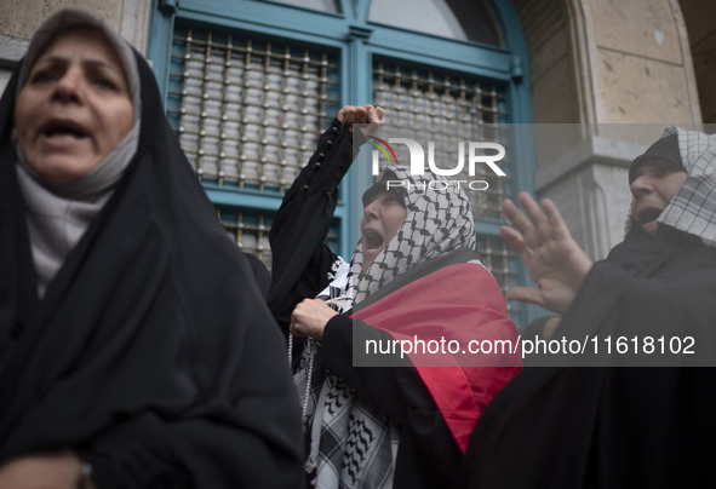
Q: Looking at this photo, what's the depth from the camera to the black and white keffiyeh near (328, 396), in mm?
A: Around 1937 millimeters.
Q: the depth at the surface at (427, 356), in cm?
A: Around 185.4 centimeters.
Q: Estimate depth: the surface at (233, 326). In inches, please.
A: Around 57.3 inches.
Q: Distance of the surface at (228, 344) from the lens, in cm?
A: Around 144.4 centimeters.
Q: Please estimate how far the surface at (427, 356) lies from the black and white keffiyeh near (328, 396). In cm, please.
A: Around 22.8 centimeters.
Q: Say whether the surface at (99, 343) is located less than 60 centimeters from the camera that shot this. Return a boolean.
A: False
